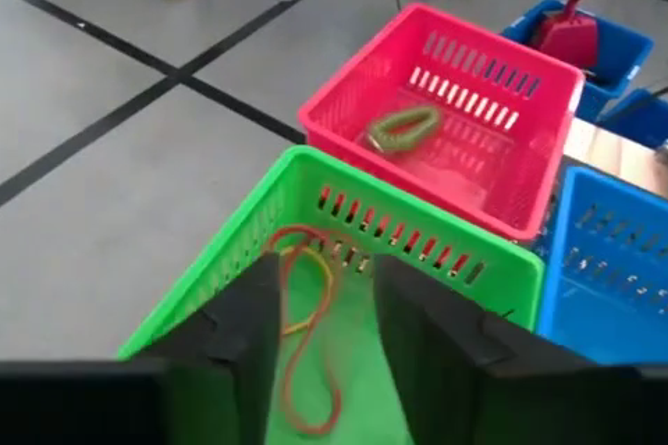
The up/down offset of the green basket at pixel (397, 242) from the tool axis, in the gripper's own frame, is 3 cm down.
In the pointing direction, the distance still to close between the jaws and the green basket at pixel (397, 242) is 8 cm.
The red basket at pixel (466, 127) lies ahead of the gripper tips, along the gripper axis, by 21 cm.
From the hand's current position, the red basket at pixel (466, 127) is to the right.
